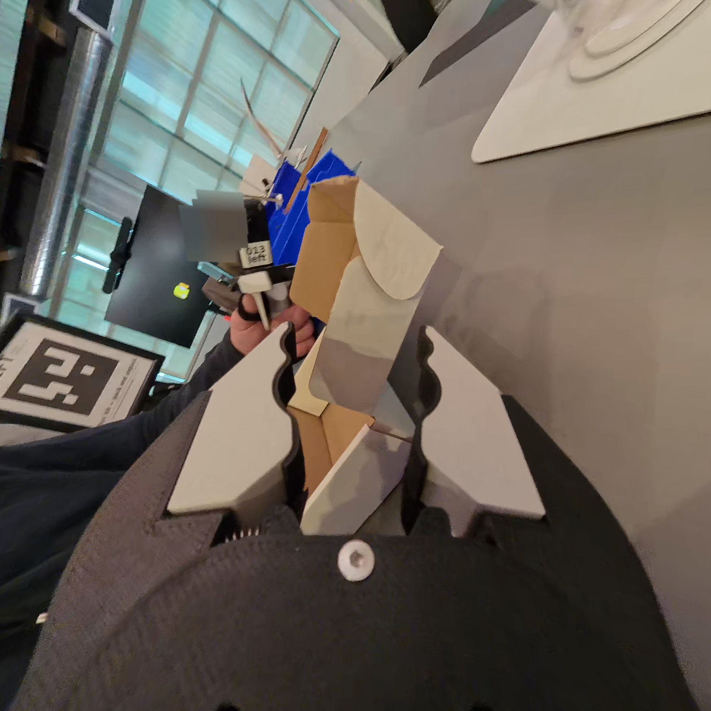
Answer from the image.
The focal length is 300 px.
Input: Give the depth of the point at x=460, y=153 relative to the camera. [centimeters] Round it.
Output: 32
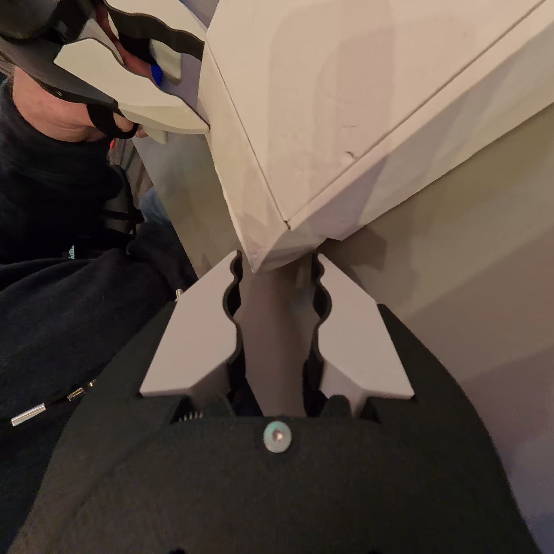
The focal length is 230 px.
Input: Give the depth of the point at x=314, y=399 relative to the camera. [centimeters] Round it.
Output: 16
